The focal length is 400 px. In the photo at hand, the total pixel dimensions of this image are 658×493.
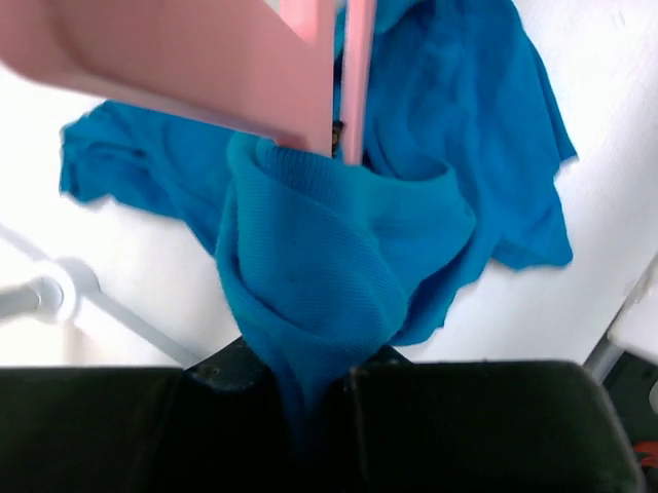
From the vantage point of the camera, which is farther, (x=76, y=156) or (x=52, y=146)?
(x=52, y=146)

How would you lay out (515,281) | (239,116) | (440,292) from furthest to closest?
(515,281), (440,292), (239,116)

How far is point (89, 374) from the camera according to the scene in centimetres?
3.4

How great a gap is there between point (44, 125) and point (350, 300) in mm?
377

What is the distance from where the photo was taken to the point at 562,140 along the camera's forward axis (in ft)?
0.813

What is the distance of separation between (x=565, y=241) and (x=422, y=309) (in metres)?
0.103

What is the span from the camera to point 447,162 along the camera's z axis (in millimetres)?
228

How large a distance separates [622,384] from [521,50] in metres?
0.238

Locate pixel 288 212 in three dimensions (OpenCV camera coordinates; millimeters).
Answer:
(-9, -8, 80)

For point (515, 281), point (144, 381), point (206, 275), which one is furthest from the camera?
point (206, 275)

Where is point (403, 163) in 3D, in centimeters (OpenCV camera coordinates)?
(4.2, -5.2, 23.8)

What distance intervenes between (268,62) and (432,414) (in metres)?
0.066

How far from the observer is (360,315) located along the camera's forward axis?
0.082 meters

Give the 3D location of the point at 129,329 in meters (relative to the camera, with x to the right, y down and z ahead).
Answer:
(-0.171, 0.065, 0.337)

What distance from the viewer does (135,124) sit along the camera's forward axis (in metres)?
0.281

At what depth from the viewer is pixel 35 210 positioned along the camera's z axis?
0.355 m

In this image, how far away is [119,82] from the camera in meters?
0.046

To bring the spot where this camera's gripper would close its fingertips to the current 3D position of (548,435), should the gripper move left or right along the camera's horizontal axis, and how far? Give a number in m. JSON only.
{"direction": "right", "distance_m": 0.023}

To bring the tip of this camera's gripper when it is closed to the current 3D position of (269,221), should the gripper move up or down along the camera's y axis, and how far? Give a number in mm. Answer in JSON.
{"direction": "up", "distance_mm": 22}

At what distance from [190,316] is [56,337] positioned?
5.71 inches

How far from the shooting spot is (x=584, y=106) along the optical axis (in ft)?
0.852

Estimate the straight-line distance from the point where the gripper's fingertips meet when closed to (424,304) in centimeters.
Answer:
13.0

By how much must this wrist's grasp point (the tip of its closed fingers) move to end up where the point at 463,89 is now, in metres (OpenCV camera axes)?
(0.087, -0.116, 0.097)

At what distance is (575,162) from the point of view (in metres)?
0.266

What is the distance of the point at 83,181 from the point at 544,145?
0.330 m

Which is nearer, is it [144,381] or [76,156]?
[144,381]

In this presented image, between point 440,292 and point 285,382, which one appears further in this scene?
point 440,292
